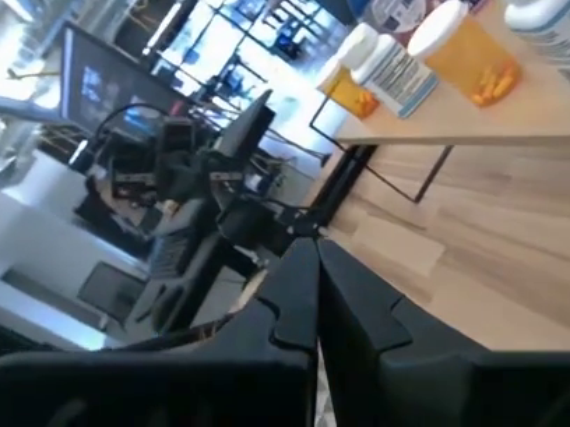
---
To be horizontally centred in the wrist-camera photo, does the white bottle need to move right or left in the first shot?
Left
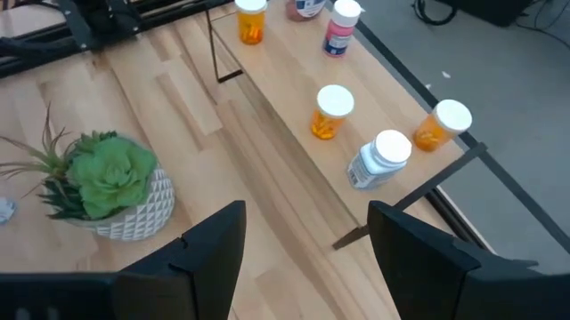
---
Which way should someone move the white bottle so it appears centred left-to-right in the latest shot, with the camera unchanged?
Left
